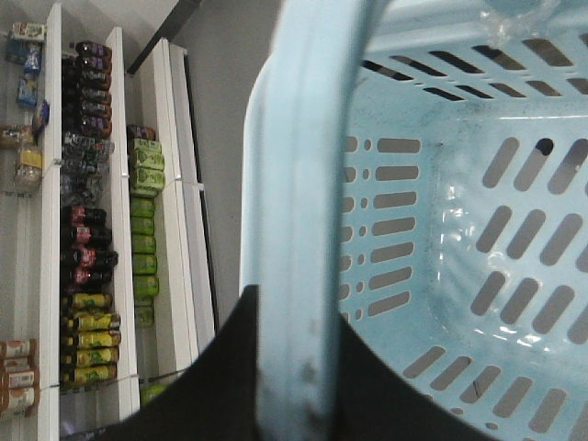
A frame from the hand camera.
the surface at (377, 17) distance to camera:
9.4 cm
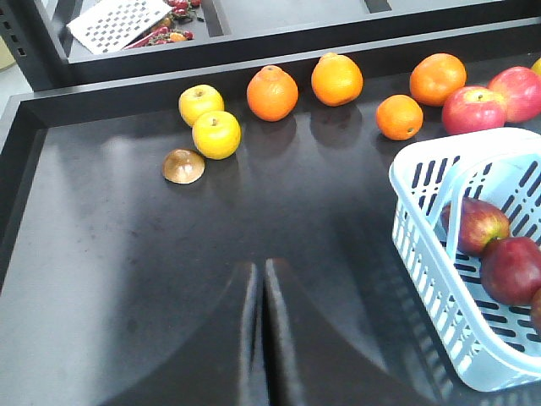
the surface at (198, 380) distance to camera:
6.4 cm
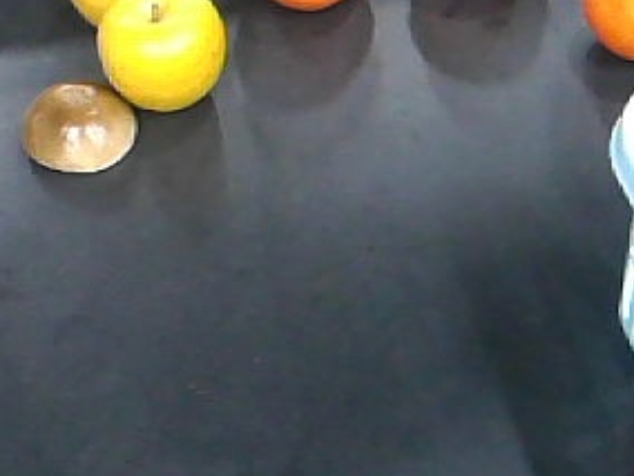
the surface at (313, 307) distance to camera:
61.3 cm
